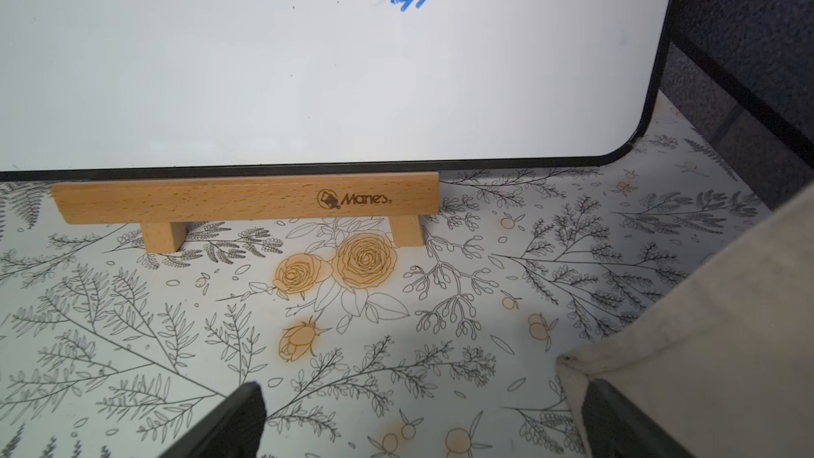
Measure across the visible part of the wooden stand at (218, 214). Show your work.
Real span ≈ 18.9 cm
Opposite edges: (64, 219), (439, 208)
Span in pixels = √((439 − 64)² + (219 − 208)²) = 375 px
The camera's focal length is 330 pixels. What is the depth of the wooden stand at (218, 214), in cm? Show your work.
Distance from the camera = focal length × real span / span in pixels = 330 × 18.9 / 375 = 16.6 cm
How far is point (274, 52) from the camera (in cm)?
15.7
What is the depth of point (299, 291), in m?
0.192
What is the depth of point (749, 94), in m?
0.295
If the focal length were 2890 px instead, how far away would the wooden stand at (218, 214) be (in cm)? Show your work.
Distance from the camera = focal length × real span / span in pixels = 2890 × 18.9 / 375 = 145.7 cm
